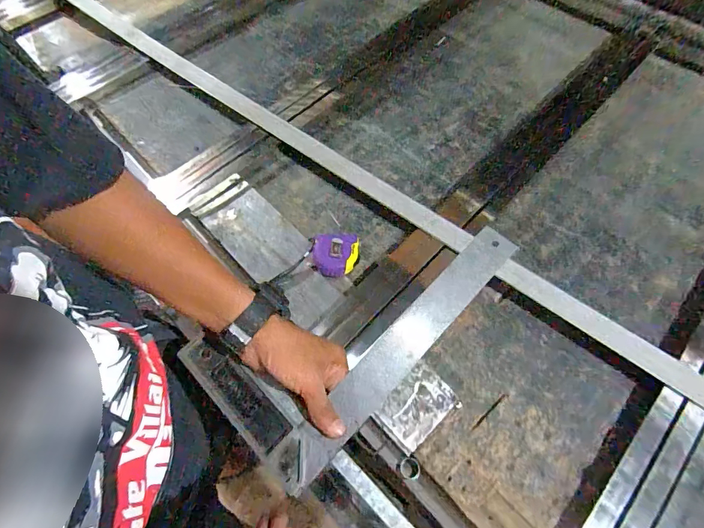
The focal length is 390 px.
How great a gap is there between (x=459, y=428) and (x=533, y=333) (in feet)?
0.60

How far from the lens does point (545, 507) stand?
0.50 meters

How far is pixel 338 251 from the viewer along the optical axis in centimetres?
60.7

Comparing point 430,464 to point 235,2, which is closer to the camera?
point 430,464

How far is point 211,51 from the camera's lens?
0.88m

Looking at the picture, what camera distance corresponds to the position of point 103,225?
1.073 feet

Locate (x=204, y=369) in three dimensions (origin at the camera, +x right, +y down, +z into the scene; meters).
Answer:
(-0.156, 0.111, 0.410)

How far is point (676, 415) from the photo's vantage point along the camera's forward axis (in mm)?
521

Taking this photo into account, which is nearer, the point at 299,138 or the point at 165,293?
the point at 165,293

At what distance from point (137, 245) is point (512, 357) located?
0.52m

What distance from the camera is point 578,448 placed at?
0.53 metres

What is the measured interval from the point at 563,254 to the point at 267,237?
495 millimetres

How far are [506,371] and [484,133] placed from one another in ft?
1.54

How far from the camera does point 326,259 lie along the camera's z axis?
0.61 meters

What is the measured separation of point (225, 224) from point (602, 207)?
670 mm

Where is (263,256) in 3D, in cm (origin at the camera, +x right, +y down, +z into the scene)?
(-14.6, -1.3, 63.6)

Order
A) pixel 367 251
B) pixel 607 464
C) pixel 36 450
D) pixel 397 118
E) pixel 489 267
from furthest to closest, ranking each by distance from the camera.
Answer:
pixel 397 118 > pixel 367 251 > pixel 607 464 > pixel 489 267 > pixel 36 450

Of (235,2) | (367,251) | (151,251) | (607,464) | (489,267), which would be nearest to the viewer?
(151,251)

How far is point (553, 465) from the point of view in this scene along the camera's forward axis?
20.53 inches

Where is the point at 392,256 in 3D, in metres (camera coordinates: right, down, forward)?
(0.065, -0.013, 0.650)

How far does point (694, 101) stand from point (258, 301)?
1.04m

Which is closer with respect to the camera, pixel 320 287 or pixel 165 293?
pixel 165 293

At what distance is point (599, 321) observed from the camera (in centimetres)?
57.4
